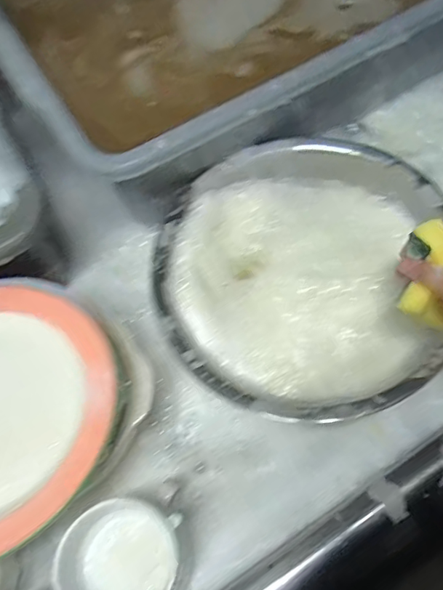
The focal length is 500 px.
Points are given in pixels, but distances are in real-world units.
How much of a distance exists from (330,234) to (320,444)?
24.1 cm

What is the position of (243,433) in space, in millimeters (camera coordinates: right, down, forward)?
(25, 149, 531)

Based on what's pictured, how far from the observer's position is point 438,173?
0.623m

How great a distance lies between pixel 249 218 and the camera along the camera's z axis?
59.4cm

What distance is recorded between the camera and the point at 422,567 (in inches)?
30.63

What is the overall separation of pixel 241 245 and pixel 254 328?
10.2 cm

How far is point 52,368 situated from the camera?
467mm

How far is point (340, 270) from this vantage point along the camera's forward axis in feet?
1.827

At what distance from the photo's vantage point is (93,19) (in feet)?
2.154

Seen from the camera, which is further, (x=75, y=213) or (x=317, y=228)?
(x=75, y=213)

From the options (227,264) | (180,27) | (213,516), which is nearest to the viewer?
(213,516)

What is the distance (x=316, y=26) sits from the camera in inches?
24.27

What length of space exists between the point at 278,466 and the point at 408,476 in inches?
5.23

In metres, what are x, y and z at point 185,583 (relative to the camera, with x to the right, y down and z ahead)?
(-0.034, 0.279, 0.475)

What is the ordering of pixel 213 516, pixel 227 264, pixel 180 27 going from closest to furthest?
pixel 213 516, pixel 227 264, pixel 180 27

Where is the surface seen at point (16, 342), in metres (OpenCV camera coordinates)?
(-0.185, 0.045, 0.482)

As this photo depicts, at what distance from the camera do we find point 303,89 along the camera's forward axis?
52.3 centimetres

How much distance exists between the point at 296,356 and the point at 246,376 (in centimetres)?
5.7

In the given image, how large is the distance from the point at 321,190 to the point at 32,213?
31.9 centimetres

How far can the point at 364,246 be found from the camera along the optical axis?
0.566 meters

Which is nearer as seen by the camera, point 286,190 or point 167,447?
point 167,447

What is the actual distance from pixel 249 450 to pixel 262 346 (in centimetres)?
11.1

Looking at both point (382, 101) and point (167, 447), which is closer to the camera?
point (167, 447)
